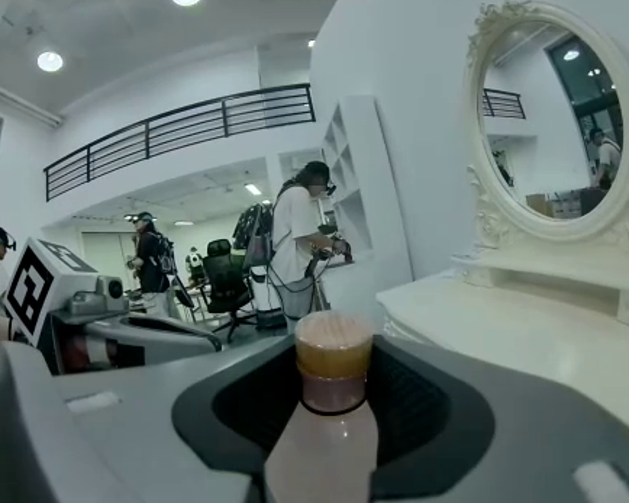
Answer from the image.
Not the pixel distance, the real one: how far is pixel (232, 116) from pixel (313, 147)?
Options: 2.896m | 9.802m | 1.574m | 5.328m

1.574m

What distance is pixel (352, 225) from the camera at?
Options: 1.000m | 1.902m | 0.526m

1.902m

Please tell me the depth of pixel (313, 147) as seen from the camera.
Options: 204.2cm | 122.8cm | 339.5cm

339.5cm

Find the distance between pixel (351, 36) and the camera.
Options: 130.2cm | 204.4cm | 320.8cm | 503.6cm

130.2cm

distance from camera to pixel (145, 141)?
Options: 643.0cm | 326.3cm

326.3cm

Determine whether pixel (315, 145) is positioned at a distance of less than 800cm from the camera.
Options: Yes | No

Yes

